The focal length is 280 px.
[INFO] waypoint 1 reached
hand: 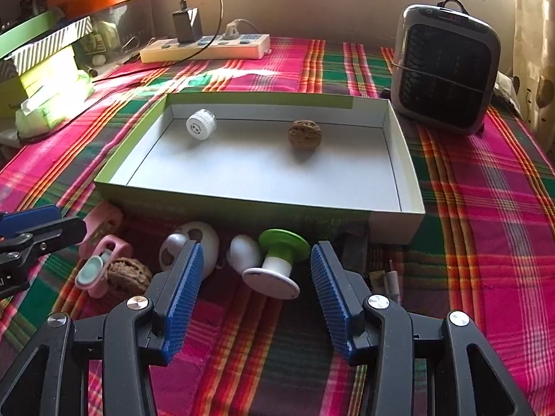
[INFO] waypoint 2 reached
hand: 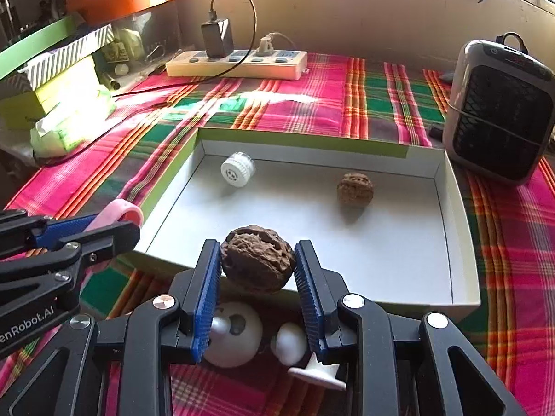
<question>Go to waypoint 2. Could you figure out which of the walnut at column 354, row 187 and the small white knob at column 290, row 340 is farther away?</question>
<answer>the walnut</answer>
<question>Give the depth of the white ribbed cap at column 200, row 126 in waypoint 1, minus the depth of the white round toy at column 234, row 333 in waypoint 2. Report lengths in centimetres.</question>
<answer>12.7 cm</answer>
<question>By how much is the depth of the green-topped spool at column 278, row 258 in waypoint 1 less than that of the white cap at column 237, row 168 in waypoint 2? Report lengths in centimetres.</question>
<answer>8.3 cm</answer>
